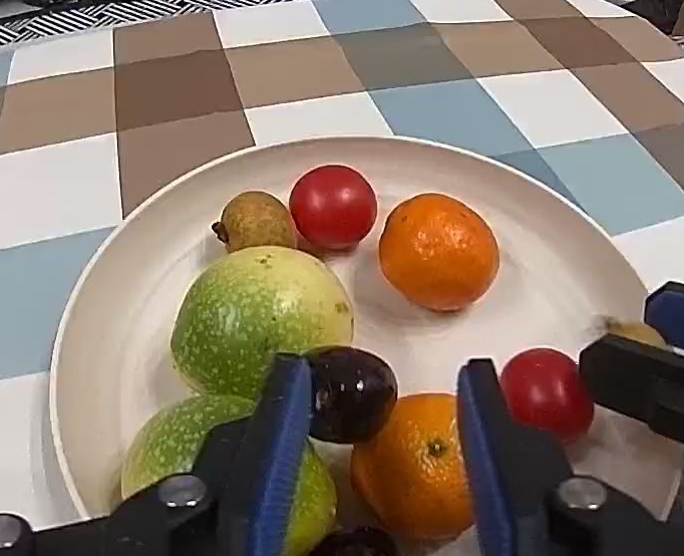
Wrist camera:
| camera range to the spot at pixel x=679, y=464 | 18.3 centimetres |
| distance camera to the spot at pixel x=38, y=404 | 22.1 centimetres |
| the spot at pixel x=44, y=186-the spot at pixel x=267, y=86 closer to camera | the spot at pixel x=44, y=186 |
